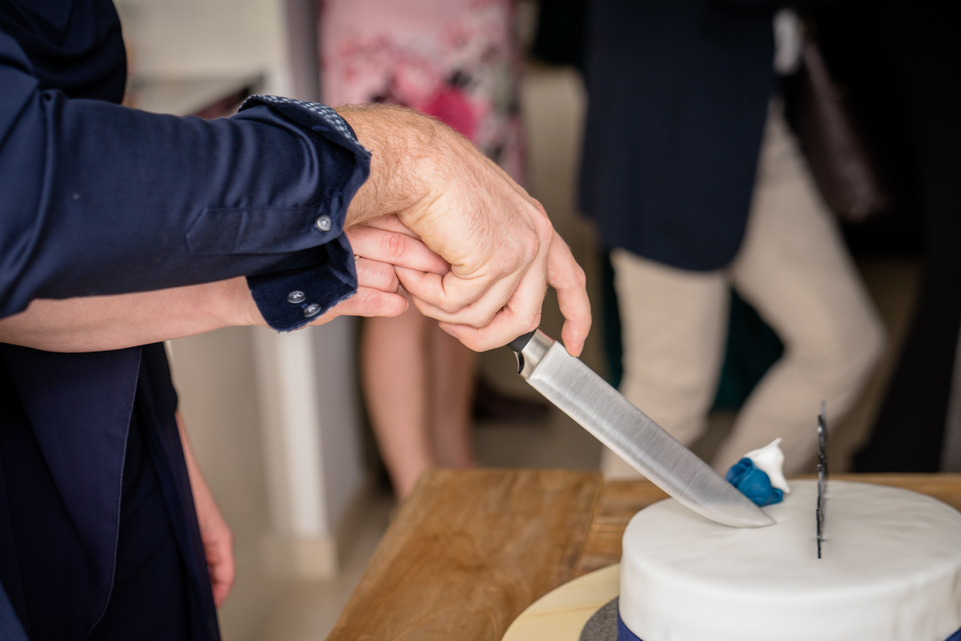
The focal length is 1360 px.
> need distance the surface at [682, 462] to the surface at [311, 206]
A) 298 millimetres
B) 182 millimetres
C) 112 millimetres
A)
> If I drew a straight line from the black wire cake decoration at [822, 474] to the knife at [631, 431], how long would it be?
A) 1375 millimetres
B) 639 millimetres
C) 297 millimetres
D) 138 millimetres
D)
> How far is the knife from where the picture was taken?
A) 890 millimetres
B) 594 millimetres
A)
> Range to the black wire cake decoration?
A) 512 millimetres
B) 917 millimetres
B)
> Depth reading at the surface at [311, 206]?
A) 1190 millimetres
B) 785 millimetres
B)
